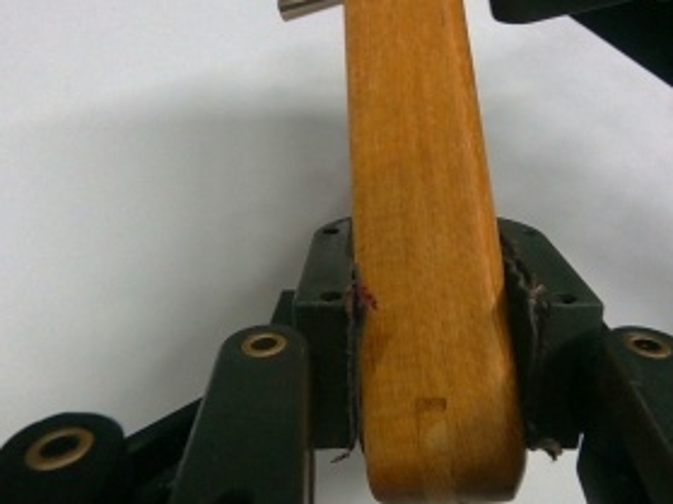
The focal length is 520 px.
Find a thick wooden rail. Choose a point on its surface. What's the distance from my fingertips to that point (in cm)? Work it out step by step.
Where the fingertips would meet: at (423, 276), depth ≈ 11.2 cm
Thick wooden rail: at (442, 425), depth ≈ 7.8 cm
Ahead = object depth - fingertip depth = 7.8 - 11.2 = -3.4 cm
Right of the fingertips ≈ 0.0 cm
Down from the fingertips ≈ 2.0 cm
Distance = √(ahead² + right² + down²) = √((-3.4)² + 0.0² + 2.0²) = 3.9 cm
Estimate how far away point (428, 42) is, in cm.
10.4
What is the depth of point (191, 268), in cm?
18.6
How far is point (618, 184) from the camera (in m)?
0.294
